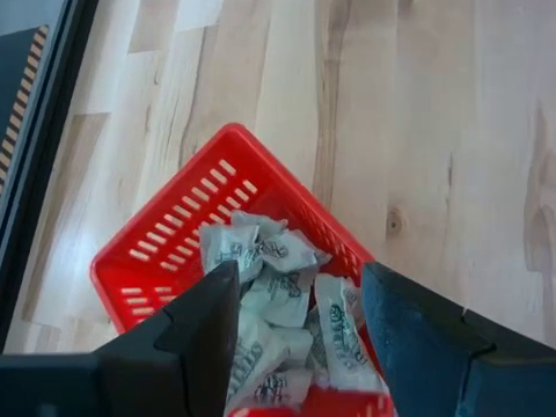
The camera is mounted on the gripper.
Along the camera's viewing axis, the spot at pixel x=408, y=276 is 19.5 centimeters out.
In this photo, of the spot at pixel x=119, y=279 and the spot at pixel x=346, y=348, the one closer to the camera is the spot at pixel x=346, y=348.
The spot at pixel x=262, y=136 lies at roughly 24.8 centimeters from the camera.
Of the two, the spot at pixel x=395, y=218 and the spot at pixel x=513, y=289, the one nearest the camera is the spot at pixel x=513, y=289.
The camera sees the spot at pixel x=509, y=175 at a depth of 19.2 centimeters.
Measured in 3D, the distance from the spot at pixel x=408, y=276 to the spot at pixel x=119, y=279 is 15.4 centimeters.
